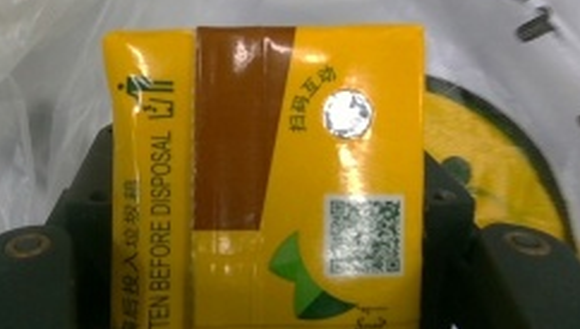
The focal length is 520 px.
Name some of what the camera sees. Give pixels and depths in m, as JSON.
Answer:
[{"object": "yellow drink carton", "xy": [267, 214], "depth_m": 0.073}]

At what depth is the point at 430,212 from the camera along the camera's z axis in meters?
0.081

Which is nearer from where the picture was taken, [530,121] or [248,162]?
[248,162]

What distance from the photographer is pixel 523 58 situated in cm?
19.7

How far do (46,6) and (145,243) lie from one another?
3.65 inches

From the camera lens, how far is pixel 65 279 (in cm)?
6.2

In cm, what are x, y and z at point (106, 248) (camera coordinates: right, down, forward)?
(-2.7, 1.3, 7.5)

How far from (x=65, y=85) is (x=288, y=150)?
0.130 meters

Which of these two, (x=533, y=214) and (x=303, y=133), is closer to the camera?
(x=303, y=133)

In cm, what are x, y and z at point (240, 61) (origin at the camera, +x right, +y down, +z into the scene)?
(-0.7, -1.4, 7.1)

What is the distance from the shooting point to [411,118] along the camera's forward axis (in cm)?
7.6

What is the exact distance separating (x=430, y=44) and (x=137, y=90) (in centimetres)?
15.4

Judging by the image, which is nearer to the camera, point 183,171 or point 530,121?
point 183,171

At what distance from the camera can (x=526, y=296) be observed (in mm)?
67

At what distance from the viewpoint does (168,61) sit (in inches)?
2.79

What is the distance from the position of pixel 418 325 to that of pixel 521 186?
0.468ft

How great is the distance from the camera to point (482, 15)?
19.8 centimetres

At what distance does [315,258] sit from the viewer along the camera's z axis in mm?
74
